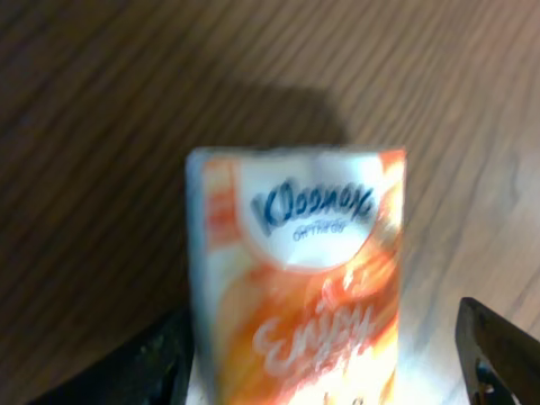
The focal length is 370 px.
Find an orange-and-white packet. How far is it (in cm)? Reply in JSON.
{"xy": [295, 208], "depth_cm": 7.7}
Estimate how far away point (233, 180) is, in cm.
7.1
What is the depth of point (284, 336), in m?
0.08
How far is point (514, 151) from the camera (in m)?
0.16
